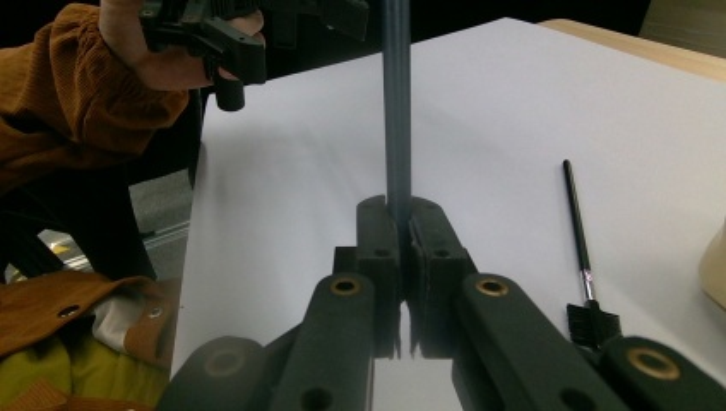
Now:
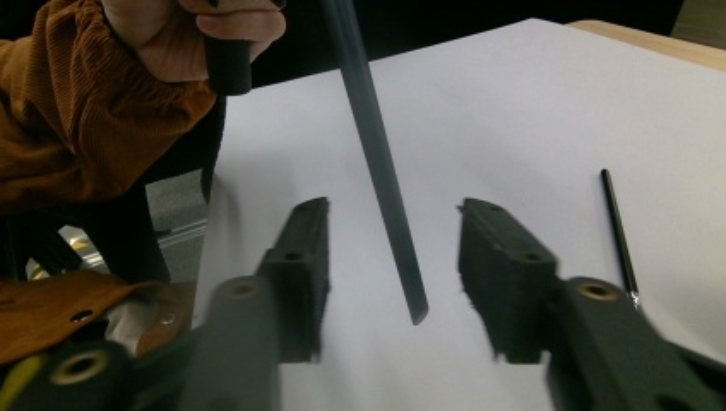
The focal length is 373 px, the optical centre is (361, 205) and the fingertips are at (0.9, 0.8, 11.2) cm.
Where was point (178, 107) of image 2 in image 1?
[160, 106]
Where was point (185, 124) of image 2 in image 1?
[165, 120]
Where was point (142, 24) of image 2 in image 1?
[130, 43]
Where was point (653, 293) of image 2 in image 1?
[603, 270]
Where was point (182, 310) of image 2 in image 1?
[168, 305]
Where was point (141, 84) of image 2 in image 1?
[132, 89]
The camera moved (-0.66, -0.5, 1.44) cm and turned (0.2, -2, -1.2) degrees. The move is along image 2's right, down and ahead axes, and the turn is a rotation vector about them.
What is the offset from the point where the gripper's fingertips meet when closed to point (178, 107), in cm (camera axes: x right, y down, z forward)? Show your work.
In image 1: (160, 106)
Lens distortion: small
Without the rotation = (160, 106) rotated by (-0.2, 2, 1.2) degrees = (179, 105)
Shift in y = 105 - 107 = -2 px, too small to triangulate
Estimated depth: about 24.2 cm
Right of the camera = (x - centre x) * depth / focal length = (178 - 361) * 24.2 / 373 = -11.9 cm
Down from the camera = (y - centre y) * depth / focal length = (107 - 205) * 24.2 / 373 = -6.4 cm
Offset = (right, down, depth) - fingertips = (-11.9, -6.4, 24.2) - (0.9, 0.8, 11.2) = (-12.8, -7.2, 13.0) cm
Would the fingertips close on that exact spot? no
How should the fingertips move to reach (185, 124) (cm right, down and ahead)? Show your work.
In image 1: (165, 120)
Lens distortion: small
Without the rotation = (165, 120) rotated by (-0.2, 2, 1.2) degrees = (183, 119)
Shift in y = 119 - 124 = -5 px, too small to triangulate
Estimated depth: about 24.9 cm
Right of the camera = (x - centre x) * depth / focal length = (185 - 361) * 24.9 / 373 = -11.7 cm
Down from the camera = (y - centre y) * depth / focal length = (124 - 205) * 24.9 / 373 = -5.4 cm
Offset = (right, down, depth) - fingertips = (-11.7, -5.4, 24.9) - (0.9, 0.8, 11.2) = (-12.6, -6.2, 13.7) cm
Would the fingertips close on that exact spot? no
